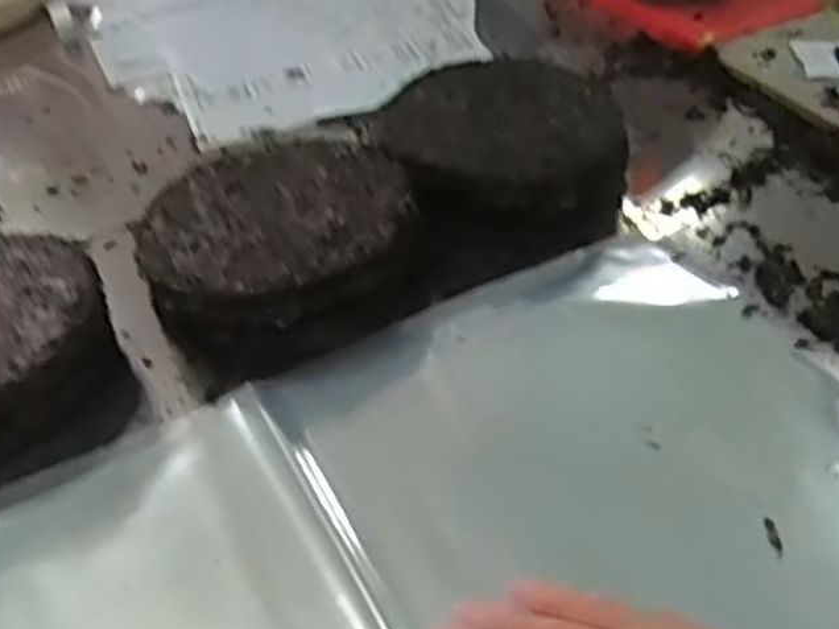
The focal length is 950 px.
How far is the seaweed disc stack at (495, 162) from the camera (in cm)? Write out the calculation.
Opposite edges: (365, 137), (627, 137)
Real size ≈ 22.3 cm
Size in pixels = 627 - 365 = 262 px
Distance = focal length × real size / size in pixels = 950 × 22.3 / 262 = 80.9 cm
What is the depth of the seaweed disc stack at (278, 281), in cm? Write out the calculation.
Opposite edges: (152, 299), (414, 192)
Real size ≈ 21.7 cm
Size in pixels = √((414 - 152)² + (299 - 192)²) = 283 px
Distance = focal length × real size / size in pixels = 950 × 21.7 / 283 = 72.8 cm
